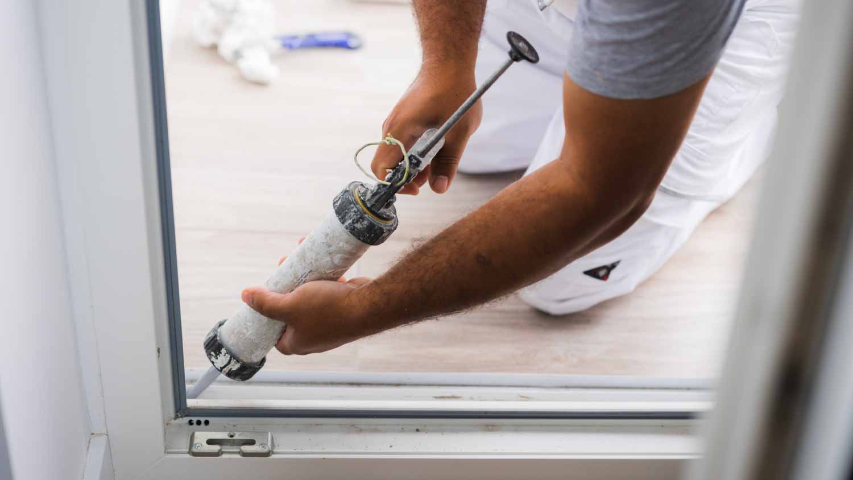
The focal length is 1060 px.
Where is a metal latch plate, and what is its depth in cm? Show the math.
Location: (230, 443)
Opposite edges: (189, 443), (271, 443)
Apparent size = 271 - 189 = 82 px
Real size ≈ 8.6 cm
Depth = focal length * real size / apparent size = 1060 * 8.6 / 82 = 111.2 cm
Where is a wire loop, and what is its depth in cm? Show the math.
Location: (387, 143)
Opposite edges: (353, 156), (408, 163)
Apparent size = sqrt((408 - 353)^2 + (163 - 156)^2) = 55 px
Real size ≈ 5.4 cm
Depth = focal length * real size / apparent size = 1060 * 5.4 / 55 = 104.1 cm
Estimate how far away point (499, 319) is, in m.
1.494
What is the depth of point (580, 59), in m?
0.909
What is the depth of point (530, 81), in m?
1.632
